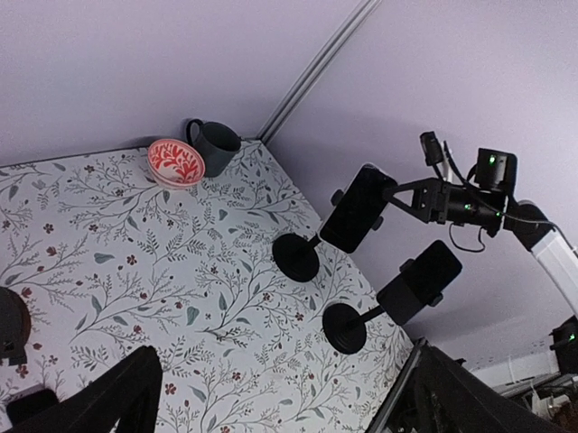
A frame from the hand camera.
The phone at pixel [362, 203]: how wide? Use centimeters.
6.6 centimeters
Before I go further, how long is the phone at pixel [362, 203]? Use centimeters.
14.2 centimeters
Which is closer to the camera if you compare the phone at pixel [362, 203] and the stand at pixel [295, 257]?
The phone
